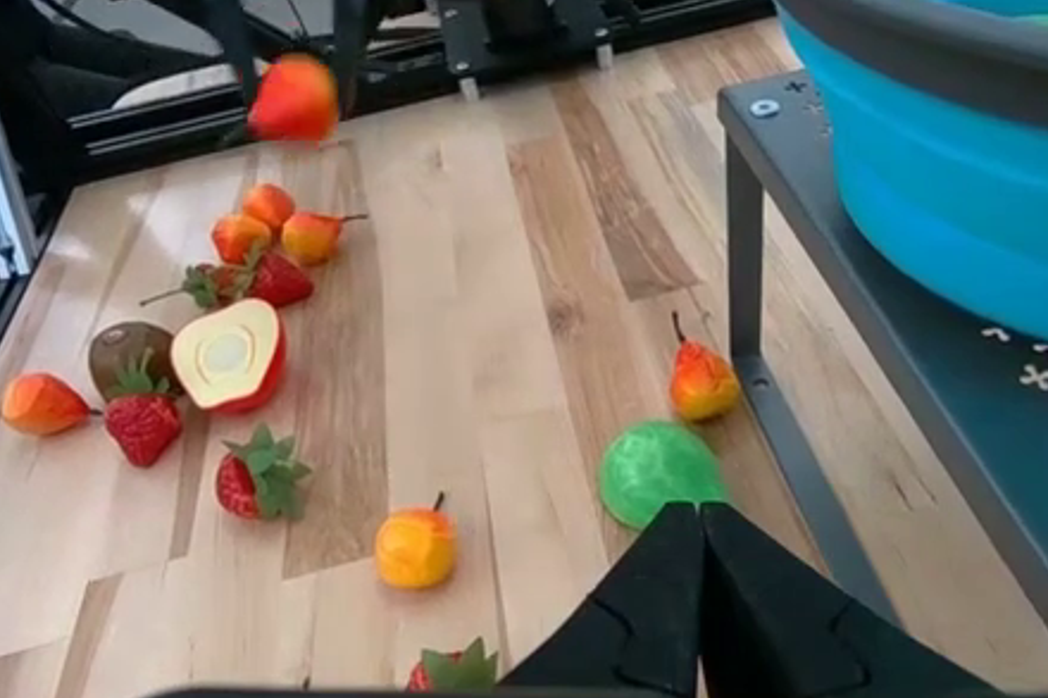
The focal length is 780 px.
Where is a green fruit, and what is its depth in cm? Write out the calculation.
Position in the image: (658, 470)
Edges: (602, 488), (710, 453)
Apparent size = √((710 − 602)² + (488 − 453)²) = 114 px
Actual size ≈ 4.7 cm
Distance = focal length × actual size ÷ apparent size = 780 × 4.7 ÷ 114 = 32.2 cm
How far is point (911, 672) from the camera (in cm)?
6.1
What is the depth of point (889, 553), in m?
0.296
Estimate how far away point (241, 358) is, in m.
0.383
